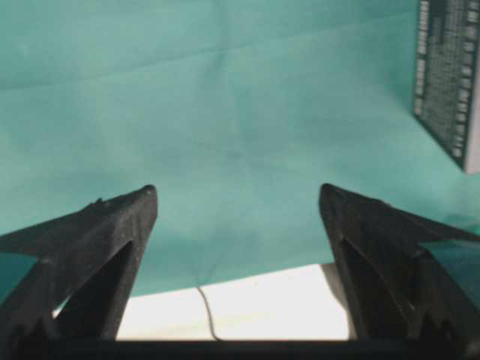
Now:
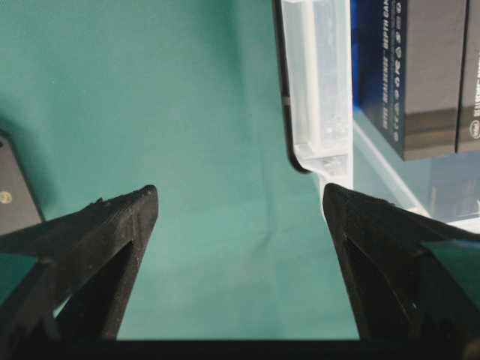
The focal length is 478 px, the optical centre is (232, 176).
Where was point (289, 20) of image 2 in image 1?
out of view
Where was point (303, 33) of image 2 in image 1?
out of view
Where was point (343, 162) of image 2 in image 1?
out of view
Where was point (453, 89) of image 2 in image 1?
out of view
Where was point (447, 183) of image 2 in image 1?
out of view
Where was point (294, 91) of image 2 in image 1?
out of view
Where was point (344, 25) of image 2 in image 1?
out of view
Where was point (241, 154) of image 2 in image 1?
out of view
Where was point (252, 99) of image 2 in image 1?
out of view
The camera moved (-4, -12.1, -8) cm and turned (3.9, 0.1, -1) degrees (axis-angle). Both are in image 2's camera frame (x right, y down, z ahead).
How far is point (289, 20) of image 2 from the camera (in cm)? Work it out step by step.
In image 1: out of view, so can't triangulate
Estimated depth ≈ 20.1 cm
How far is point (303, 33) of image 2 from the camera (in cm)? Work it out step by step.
In image 1: out of view, so can't triangulate
Estimated depth ≈ 19.9 cm
